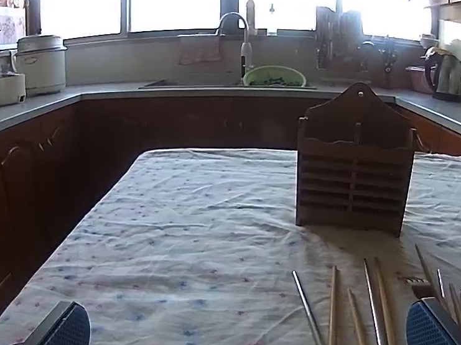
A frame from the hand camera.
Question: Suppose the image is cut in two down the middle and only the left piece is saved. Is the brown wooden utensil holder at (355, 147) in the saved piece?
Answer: no

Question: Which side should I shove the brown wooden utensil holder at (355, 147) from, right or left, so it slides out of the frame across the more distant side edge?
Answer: right

